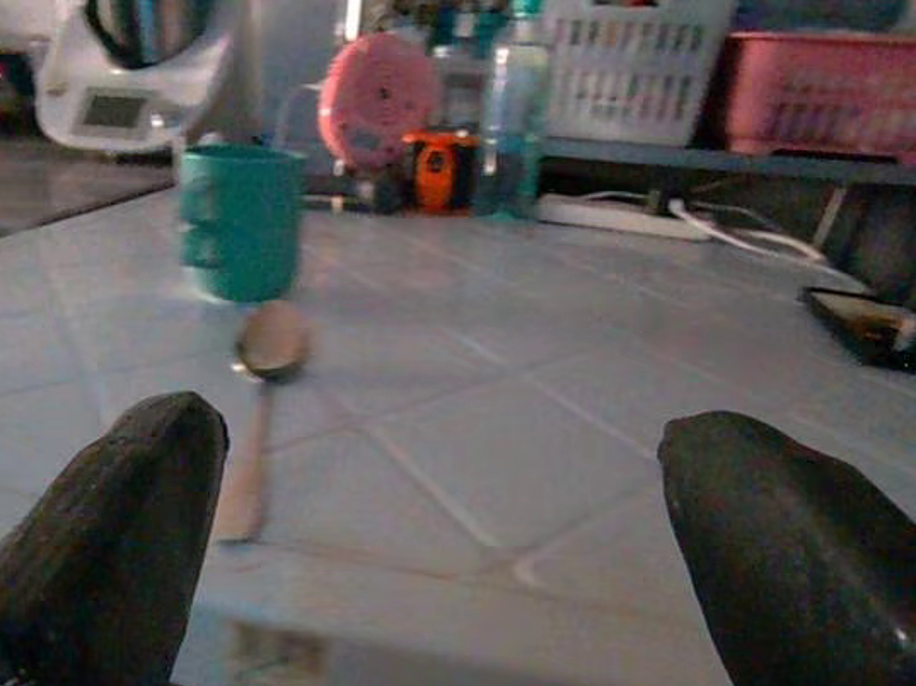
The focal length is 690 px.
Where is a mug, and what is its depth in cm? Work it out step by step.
Position in the image: (258, 260)
Edge pixels: (183, 221), (299, 225)
Size in the image = sqrt((299 - 183)^2 + (225 - 221)^2) = 116 px
True size ≈ 7.2 cm
Depth = focal length * true size / size in the image = 690 * 7.2 / 116 = 42.8 cm
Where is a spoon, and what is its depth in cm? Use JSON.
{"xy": [273, 342], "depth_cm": 36.4}
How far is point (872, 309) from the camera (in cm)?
50.8
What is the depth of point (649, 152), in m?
0.80
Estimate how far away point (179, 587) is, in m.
0.08
